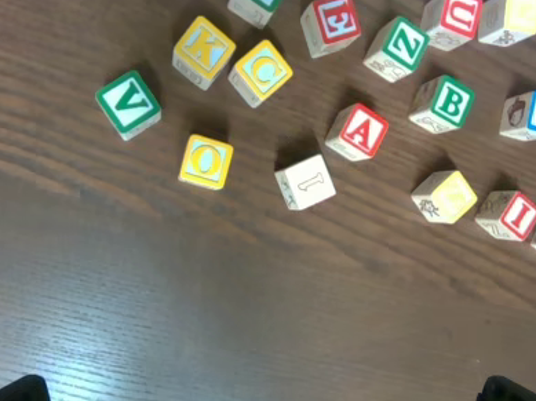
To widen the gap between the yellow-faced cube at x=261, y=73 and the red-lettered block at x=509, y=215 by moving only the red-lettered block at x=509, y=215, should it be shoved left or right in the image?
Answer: right
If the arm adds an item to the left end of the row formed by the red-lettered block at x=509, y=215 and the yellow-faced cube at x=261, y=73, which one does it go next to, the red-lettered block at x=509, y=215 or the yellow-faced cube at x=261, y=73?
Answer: the yellow-faced cube
